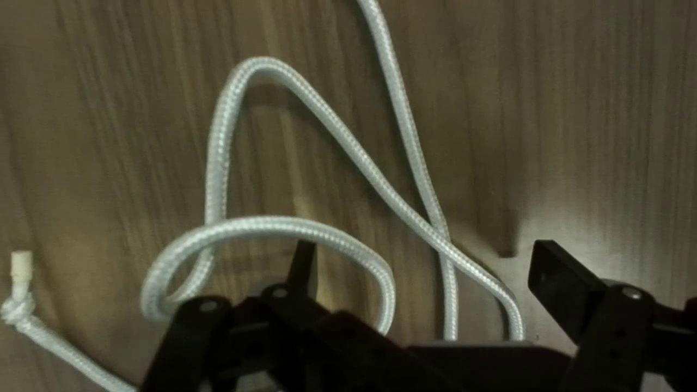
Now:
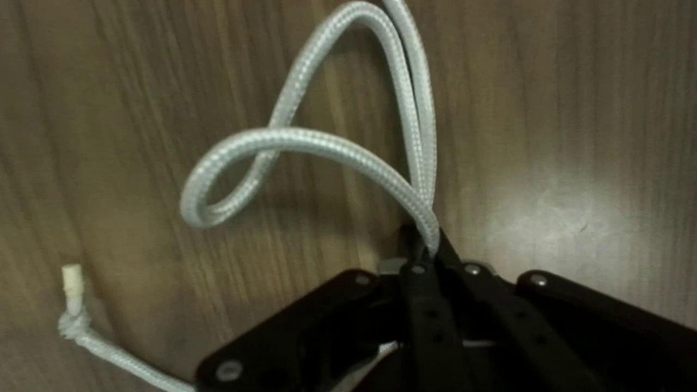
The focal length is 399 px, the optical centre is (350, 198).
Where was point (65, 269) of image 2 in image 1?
[14, 254]
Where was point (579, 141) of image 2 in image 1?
[523, 159]
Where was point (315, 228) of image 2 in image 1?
hidden
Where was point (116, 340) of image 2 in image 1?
[61, 332]
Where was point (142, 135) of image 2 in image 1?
[97, 128]
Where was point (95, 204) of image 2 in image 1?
[48, 193]
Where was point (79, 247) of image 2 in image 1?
[30, 234]
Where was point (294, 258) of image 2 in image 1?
[240, 259]
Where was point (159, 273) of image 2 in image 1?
[107, 266]
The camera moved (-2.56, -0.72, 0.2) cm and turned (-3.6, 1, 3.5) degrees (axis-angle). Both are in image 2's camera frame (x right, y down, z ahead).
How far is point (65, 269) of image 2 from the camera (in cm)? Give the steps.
Same point in image 1: (14, 254)
Lens distortion: small
Without the rotation = (14, 254) rotated by (3.6, -1, -3.5) degrees = (8, 250)
Disparity in x = 8 - 65 = -57 px
Pixels from centre = 8 - 350 = -342 px
Depth = (focal length · move right - pixels from centre · move ahead) / disparity = (399 · (-2.56) - (-342) · 0.2) / (-57) = (-1021.44 - (-68.4)) / (-57) = -953.04 / (-57) = 16.7 cm
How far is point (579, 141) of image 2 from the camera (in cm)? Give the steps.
Same point in image 1: (523, 159)
Lens distortion: small
Without the rotation = (523, 159) rotated by (3.6, -1, -3.5) degrees = (513, 124)
Disparity in x = 513 - 579 = -66 px
Pixels from centre = 513 - 350 = 163 px
Depth = (focal length · move right - pixels from centre · move ahead) / disparity = (399 · (-2.56) - 163 · 0.2) / (-66) = (-1021.44 - 32.6) / (-66) = -1054.04 / (-66) = 16.0 cm
